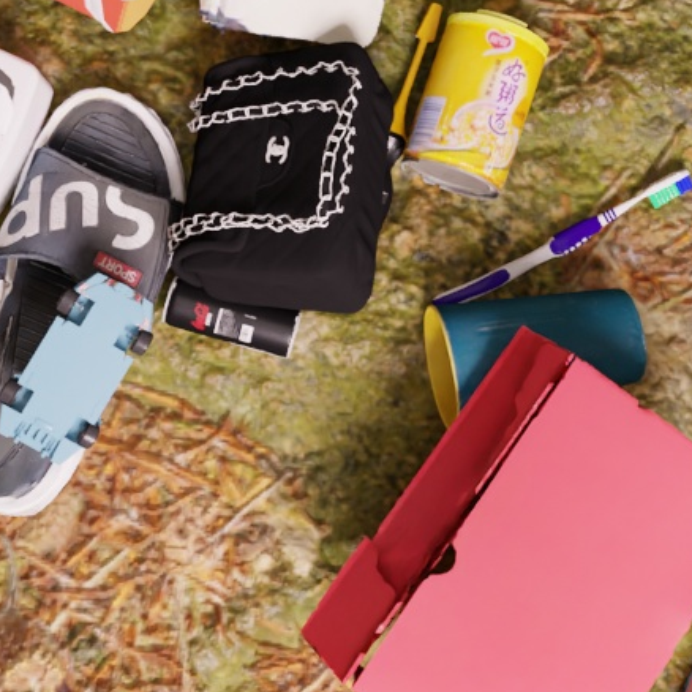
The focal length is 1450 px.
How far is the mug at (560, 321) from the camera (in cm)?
87.7
